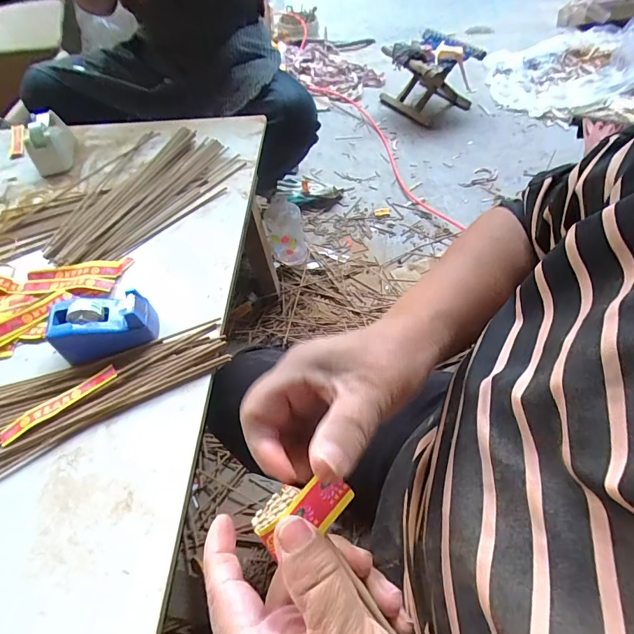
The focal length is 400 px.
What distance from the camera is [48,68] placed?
2.745 feet

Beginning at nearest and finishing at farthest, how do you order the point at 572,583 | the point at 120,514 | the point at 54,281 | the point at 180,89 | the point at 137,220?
the point at 572,583 → the point at 120,514 → the point at 54,281 → the point at 137,220 → the point at 180,89

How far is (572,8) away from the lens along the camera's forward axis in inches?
71.16

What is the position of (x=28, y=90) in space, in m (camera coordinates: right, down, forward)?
(-0.590, -0.465, 0.827)

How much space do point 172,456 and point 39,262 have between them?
365mm

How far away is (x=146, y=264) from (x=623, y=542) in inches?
21.21

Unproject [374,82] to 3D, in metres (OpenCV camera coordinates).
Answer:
(0.235, -0.960, 1.646)

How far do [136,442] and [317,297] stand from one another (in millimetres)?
665

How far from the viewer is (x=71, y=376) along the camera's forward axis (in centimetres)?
43.1

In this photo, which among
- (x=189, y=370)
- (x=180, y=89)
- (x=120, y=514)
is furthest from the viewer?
(x=180, y=89)

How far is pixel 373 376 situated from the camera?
19.9 cm

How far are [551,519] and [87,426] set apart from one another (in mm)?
402

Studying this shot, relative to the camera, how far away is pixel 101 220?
590 mm

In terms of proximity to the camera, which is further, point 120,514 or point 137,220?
point 137,220

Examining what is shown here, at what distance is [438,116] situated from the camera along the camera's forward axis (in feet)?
4.69

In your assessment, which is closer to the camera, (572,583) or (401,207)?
(572,583)

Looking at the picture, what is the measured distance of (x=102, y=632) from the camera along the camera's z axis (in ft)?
0.98

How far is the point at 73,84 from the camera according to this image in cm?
86.1

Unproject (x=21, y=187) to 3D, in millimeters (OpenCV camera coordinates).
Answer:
(-494, -217, 675)

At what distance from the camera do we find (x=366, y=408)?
0.18m

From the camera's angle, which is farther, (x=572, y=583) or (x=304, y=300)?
(x=304, y=300)

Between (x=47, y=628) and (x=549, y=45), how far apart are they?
2.26 m

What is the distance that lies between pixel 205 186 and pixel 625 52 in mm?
1761
